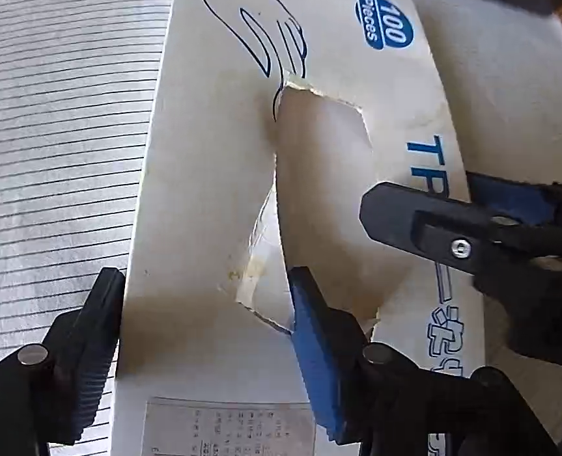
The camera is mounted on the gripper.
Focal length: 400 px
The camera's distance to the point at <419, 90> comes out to 7.5 inches.
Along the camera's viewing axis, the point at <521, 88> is 11.4 inches out.
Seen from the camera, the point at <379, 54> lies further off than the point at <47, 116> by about 1.8 inches.
